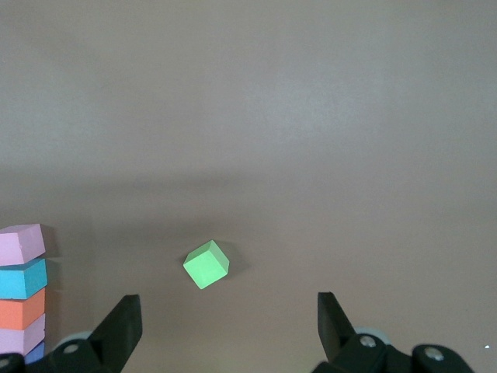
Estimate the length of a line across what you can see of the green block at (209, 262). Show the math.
True size ≈ 7.6 cm
Edges: (190, 276), (223, 253)
Apparent size = √((223 − 190)² + (276 − 253)²) = 40 px
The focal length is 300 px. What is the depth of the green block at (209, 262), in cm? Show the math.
Distance = focal length × true size ÷ apparent size = 300 × 7.6 ÷ 40 = 57.0 cm
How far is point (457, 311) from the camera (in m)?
0.63
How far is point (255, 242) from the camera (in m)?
0.61
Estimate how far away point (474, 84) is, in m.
0.55
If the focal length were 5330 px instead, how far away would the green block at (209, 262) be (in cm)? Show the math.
Distance = focal length × true size ÷ apparent size = 5330 × 7.6 ÷ 40 = 1012.7 cm
